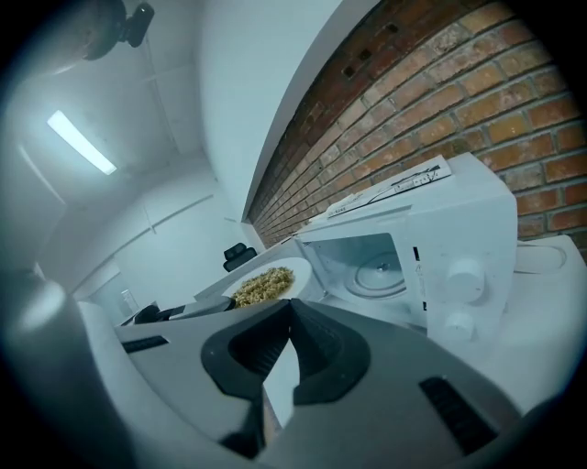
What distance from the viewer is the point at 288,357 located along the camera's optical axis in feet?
0.936

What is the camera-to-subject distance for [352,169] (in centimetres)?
46.0

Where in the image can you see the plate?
(267, 285)

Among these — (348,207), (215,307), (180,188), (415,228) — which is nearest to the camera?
(415,228)

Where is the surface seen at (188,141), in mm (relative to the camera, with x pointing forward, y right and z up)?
(1813, -1824, 1597)

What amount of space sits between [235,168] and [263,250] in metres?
1.621

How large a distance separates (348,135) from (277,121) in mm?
283

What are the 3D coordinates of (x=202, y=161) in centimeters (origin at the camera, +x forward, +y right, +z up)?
(222.6, -175.6, 138.0)

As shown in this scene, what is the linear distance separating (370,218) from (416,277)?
110 mm

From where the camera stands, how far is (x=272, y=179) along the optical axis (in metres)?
0.982

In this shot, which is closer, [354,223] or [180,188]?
[354,223]

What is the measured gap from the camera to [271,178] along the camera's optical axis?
0.994 m

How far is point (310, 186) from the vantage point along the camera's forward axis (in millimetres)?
699

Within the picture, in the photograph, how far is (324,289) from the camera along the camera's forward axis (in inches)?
17.37

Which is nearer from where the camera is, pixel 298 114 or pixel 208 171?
pixel 298 114

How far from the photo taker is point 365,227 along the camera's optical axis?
19.5 centimetres

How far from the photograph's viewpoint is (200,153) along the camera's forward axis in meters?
2.210

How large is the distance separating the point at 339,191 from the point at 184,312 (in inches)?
24.13
